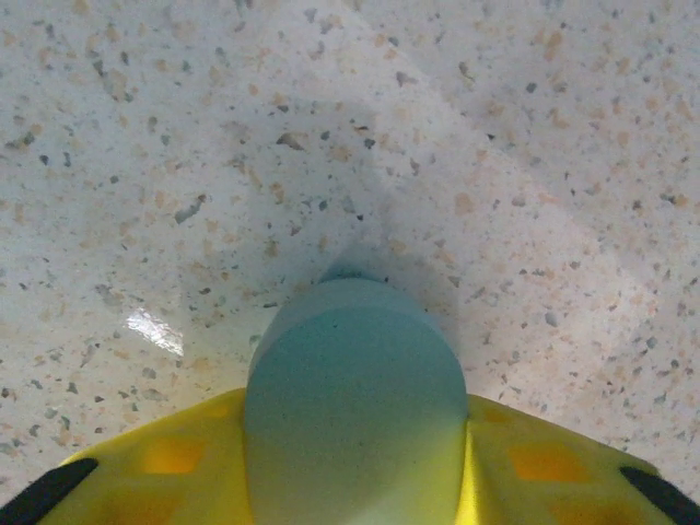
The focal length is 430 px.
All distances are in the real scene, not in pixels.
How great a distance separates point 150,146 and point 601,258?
10.1cm

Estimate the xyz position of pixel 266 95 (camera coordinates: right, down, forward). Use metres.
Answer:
(-0.016, -0.032, 0.082)

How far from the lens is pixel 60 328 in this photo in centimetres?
8.9

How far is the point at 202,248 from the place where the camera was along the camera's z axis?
0.09 meters

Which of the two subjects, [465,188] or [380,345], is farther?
[465,188]

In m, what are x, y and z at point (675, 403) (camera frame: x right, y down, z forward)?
(0.086, 0.037, 0.111)

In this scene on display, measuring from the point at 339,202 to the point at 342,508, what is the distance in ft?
0.19

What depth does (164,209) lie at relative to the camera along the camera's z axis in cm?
8.6

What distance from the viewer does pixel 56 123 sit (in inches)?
3.13

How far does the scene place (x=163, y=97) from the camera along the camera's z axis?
81mm

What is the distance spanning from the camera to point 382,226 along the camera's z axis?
0.09 m

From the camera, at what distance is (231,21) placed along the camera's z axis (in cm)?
7.9

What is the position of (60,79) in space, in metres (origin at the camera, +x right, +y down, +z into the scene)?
(-0.054, -0.034, 0.078)

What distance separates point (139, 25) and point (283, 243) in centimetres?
4.8

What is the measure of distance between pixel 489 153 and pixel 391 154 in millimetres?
21

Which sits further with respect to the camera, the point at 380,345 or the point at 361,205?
the point at 361,205

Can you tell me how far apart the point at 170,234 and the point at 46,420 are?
0.169 ft

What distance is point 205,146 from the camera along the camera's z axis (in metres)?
0.08

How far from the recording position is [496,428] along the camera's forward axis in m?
0.07

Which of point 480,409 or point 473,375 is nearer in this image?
point 480,409

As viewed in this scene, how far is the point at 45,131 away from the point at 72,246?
2.2cm
